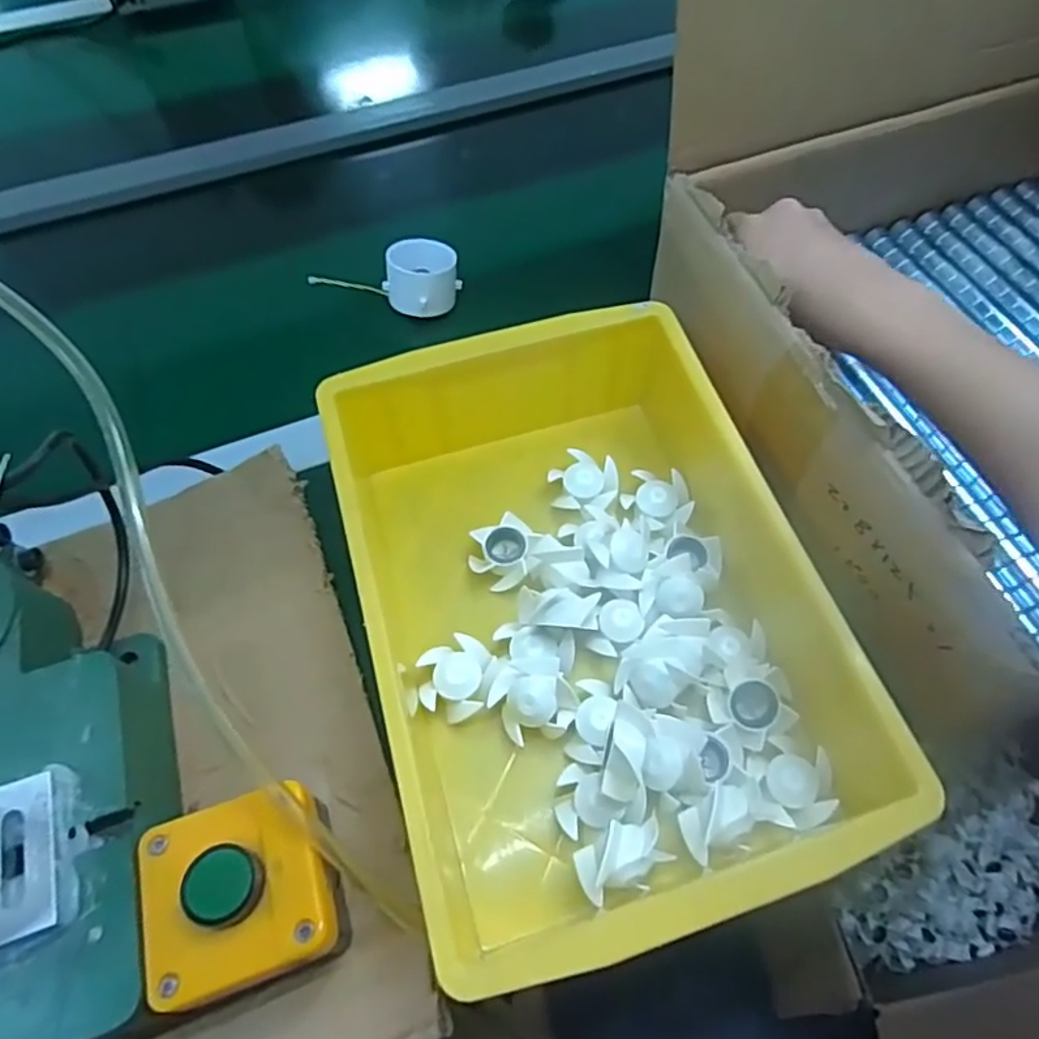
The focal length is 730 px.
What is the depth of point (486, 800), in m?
0.331
